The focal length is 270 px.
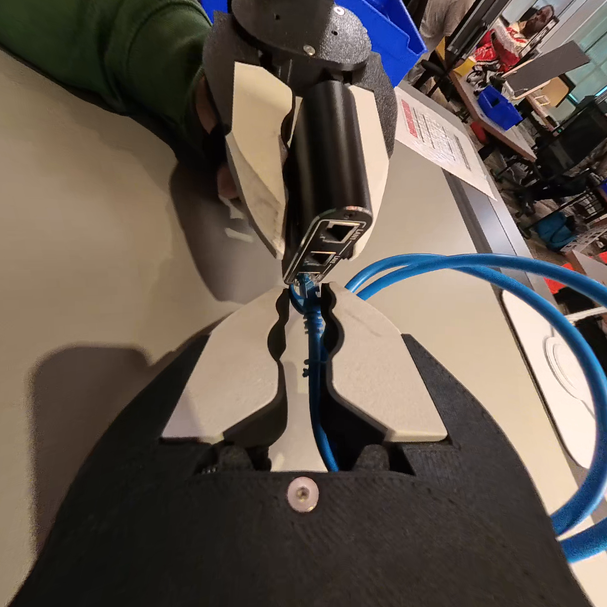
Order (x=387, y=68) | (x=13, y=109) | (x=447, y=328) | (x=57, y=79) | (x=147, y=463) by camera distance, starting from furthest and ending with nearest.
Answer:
(x=387, y=68) → (x=447, y=328) → (x=57, y=79) → (x=13, y=109) → (x=147, y=463)

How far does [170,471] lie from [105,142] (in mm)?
243

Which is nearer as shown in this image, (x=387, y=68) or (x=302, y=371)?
(x=302, y=371)

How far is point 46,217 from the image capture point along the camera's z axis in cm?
16.5

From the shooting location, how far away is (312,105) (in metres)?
0.10

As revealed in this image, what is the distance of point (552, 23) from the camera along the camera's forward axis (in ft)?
7.71

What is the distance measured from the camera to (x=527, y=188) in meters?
3.43

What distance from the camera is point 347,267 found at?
0.26m

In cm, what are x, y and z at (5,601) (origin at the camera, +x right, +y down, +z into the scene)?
(-10.9, 11.0, 10.1)

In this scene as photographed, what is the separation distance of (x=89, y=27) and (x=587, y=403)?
2.023ft

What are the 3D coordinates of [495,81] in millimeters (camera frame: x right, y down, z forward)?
(1429, -1636, 2005)

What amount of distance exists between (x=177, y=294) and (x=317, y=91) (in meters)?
0.14

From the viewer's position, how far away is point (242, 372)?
80mm

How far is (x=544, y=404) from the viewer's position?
31.1 centimetres

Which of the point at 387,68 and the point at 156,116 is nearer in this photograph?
the point at 156,116

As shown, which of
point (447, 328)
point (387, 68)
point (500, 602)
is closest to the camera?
point (500, 602)

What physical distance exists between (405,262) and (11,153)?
0.797ft

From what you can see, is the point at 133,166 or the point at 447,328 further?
the point at 447,328

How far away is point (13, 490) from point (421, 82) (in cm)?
246.3

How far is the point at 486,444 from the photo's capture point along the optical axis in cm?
6.0

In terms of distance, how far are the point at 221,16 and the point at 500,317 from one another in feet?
1.33

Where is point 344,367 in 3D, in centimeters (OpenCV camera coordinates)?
(1.3, 2.0, 8.1)

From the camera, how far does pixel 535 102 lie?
3554mm
